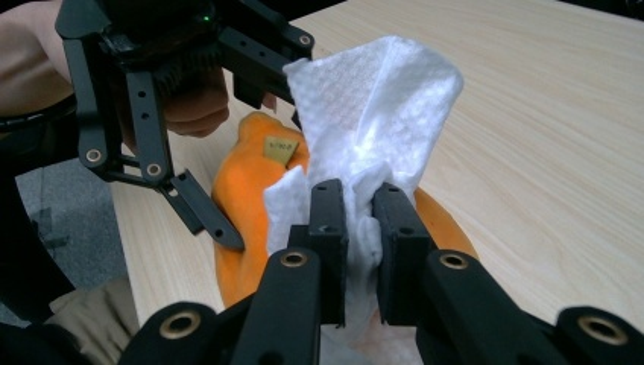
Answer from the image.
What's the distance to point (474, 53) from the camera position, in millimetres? 385 mm.
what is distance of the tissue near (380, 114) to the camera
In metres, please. 0.10 m.
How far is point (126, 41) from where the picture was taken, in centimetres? 14 cm.
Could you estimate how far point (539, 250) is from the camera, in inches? 8 in.
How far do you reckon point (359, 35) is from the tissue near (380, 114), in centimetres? 40 cm.
